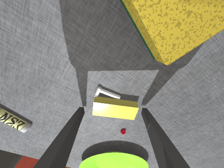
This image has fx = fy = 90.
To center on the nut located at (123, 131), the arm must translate right.
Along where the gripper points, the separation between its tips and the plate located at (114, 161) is 7 millimeters.
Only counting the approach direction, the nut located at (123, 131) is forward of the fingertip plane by 5 millimeters.
